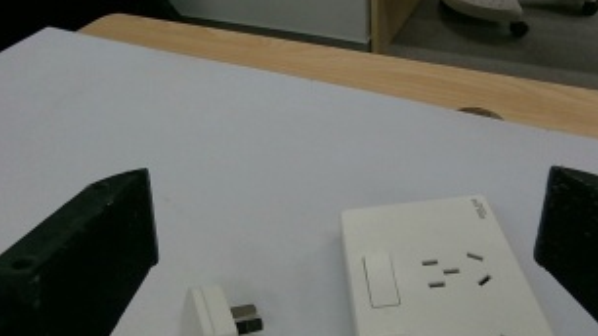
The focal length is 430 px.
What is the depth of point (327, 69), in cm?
45.1
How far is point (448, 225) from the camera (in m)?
0.23
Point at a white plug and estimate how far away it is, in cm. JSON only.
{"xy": [217, 325], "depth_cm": 19.3}
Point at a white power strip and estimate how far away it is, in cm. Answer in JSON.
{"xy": [450, 325], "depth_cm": 19.2}
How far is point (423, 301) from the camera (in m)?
0.20
